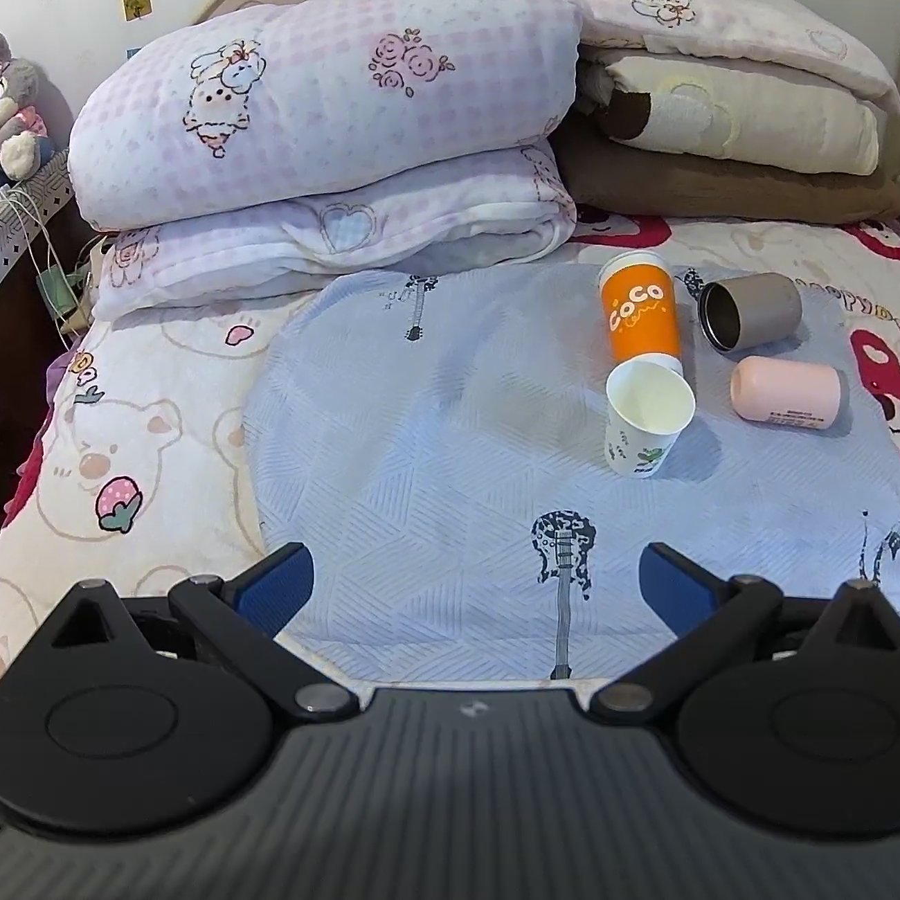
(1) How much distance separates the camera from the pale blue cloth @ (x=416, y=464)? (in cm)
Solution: 43.0 cm
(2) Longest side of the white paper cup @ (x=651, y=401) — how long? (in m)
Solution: 0.093 m
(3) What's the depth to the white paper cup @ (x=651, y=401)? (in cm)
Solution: 37.0 cm
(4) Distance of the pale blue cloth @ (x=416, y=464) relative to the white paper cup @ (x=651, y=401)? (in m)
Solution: 0.196 m
